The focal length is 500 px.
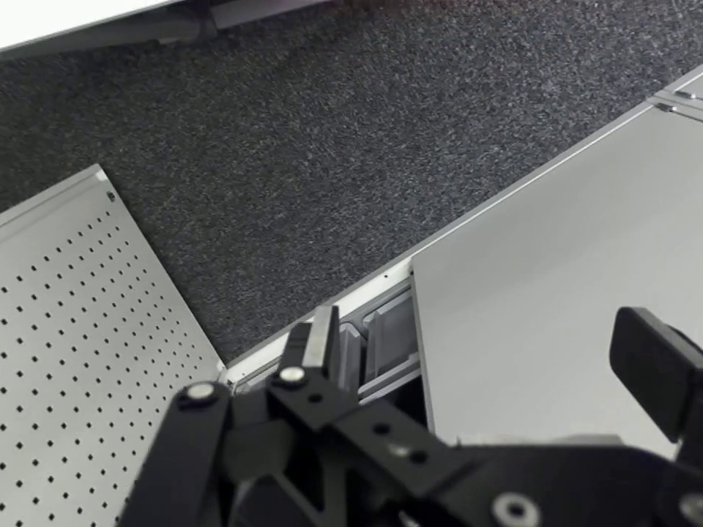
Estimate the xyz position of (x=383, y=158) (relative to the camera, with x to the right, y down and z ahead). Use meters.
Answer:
(0.077, -0.251, 1.191)

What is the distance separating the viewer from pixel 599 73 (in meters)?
1.074

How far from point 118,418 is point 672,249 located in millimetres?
1002

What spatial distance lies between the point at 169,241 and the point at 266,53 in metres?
0.535

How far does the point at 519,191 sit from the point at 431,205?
0.695 ft

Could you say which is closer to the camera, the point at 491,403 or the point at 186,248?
the point at 491,403

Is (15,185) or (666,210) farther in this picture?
(15,185)

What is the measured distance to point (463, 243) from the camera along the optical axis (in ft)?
3.696

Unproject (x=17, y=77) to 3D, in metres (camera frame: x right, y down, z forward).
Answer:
(-0.746, -0.419, 1.162)

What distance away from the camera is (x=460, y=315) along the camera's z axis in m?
0.898

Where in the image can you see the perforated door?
(53, 373)

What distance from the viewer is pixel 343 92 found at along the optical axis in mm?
1130

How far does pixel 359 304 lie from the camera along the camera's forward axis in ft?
4.380

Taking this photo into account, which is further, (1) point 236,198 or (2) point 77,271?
(1) point 236,198

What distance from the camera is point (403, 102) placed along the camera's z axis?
3.710ft

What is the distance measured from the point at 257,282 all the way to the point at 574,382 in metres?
0.921

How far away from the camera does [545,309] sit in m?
0.751

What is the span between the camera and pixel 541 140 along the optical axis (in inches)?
45.21
